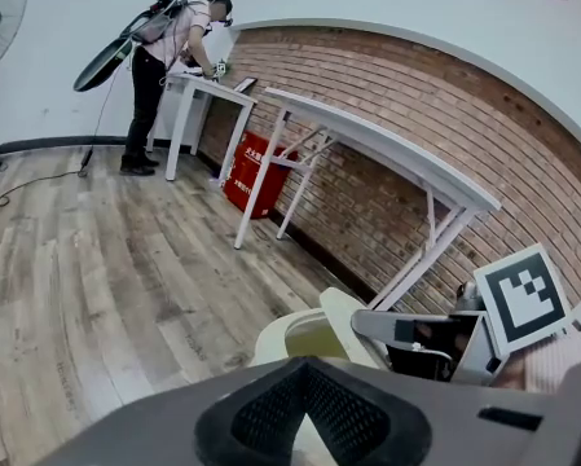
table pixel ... <223, 91>
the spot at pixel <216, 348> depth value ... 54cm
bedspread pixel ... not visible
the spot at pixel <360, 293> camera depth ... 110cm
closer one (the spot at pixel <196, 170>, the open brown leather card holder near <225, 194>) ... no open brown leather card holder visible
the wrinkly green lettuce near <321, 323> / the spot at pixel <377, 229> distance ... wrinkly green lettuce not found
